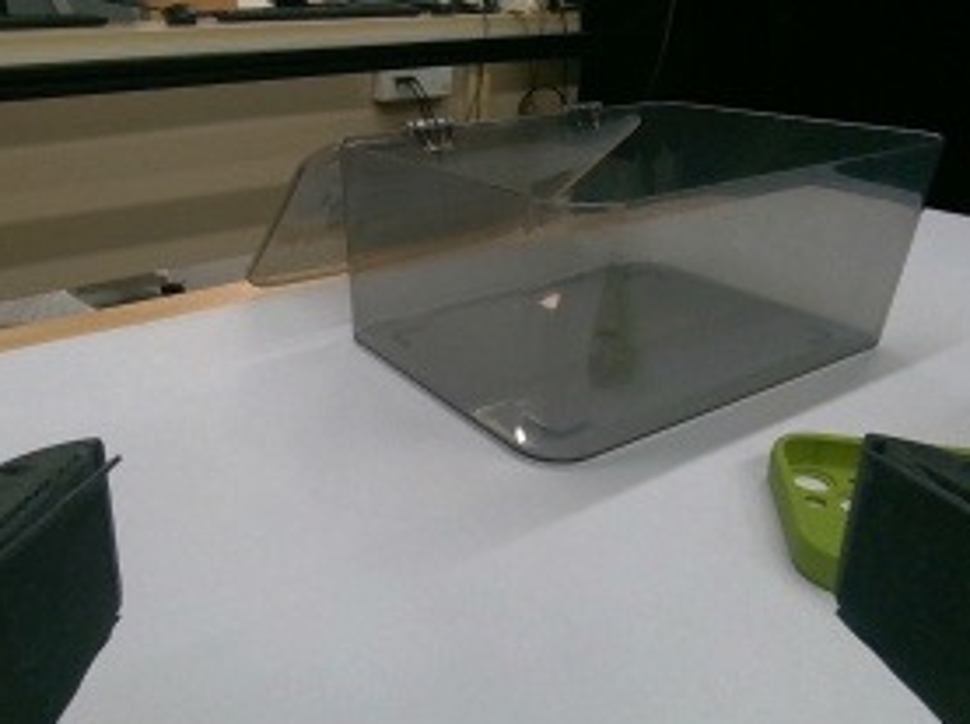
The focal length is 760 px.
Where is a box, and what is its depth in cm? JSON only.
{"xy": [621, 264], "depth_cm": 25.1}
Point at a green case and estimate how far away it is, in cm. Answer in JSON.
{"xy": [810, 463], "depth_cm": 27.5}
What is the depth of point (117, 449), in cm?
30.3
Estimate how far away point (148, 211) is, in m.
1.42
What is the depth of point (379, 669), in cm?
19.9
